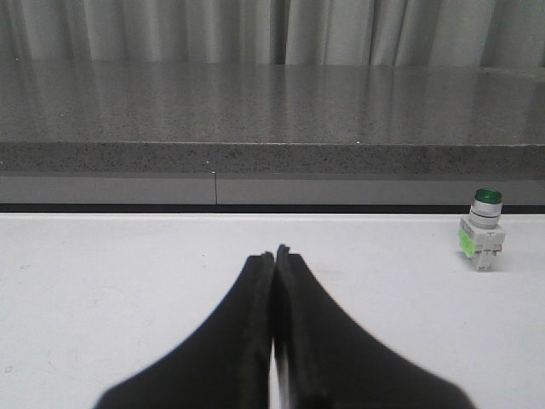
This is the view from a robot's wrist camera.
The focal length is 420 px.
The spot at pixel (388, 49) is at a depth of 1.073m.
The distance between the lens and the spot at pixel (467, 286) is 0.411m.
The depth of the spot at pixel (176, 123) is 0.568m.
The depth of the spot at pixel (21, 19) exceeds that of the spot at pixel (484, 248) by 0.610m.
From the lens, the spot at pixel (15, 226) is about 0.505m away.
